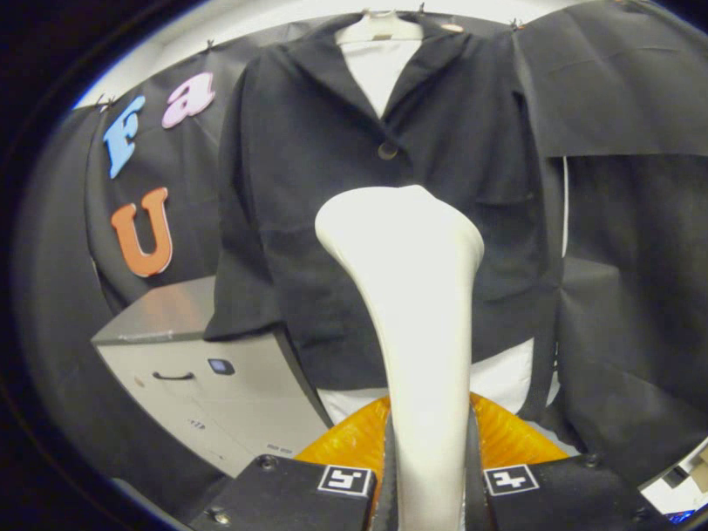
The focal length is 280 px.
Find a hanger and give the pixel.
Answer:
(379, 28)

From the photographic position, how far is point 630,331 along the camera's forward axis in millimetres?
514

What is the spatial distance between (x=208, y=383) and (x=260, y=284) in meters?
0.217

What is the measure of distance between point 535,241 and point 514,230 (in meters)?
0.045

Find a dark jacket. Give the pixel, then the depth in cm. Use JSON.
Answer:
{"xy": [352, 157], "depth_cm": 28.7}

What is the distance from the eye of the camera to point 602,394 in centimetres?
60.5

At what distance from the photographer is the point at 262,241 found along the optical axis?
30.9 centimetres

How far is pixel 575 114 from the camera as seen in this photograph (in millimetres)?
507

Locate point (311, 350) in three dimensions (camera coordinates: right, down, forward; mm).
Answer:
(-56, 115, 327)

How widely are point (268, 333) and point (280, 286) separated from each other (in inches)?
3.33

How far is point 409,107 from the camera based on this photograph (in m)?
0.286

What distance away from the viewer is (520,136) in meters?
0.295

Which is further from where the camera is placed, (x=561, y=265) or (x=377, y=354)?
(x=561, y=265)

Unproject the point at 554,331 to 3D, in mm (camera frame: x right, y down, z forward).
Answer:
(755, 292, 845)

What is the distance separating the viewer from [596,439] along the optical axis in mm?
577

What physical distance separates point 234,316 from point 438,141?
0.352 meters

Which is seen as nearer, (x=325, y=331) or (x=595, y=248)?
(x=325, y=331)

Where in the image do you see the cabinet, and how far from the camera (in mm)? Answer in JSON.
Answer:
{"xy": [235, 392], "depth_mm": 383}

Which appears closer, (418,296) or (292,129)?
(418,296)

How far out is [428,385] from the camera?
102 mm

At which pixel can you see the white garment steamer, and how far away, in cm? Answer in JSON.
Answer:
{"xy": [414, 315], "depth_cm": 11.7}
